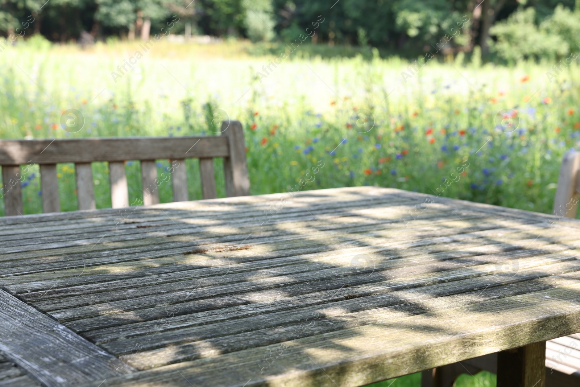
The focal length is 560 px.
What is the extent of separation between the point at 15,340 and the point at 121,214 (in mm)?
1089

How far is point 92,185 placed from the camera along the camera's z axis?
228 centimetres

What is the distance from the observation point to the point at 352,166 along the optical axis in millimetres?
4574

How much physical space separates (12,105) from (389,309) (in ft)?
18.7

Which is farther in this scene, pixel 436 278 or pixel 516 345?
pixel 436 278

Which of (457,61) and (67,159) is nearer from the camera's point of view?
(67,159)

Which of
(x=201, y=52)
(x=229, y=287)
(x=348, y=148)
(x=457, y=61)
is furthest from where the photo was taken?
(x=201, y=52)

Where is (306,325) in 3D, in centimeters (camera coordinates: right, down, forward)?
(3, 23, 99)

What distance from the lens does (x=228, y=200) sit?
2301mm

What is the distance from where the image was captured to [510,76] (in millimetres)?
7379

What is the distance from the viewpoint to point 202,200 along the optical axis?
2328 mm

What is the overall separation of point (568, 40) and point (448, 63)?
18.2 metres

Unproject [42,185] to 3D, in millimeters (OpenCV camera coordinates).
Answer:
(-970, -31, 2207)

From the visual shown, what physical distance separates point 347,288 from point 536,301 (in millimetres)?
380

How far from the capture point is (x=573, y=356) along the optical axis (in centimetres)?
171

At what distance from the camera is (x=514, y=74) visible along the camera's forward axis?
955 centimetres

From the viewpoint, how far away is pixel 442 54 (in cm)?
3086

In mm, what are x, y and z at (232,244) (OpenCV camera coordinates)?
(-161, 143, 1577)

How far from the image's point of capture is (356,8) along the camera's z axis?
3181cm

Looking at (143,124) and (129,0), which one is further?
(129,0)

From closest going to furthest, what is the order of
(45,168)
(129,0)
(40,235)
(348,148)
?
1. (40,235)
2. (45,168)
3. (348,148)
4. (129,0)

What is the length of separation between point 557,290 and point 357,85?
432 cm

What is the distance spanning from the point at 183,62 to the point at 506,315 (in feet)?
31.1
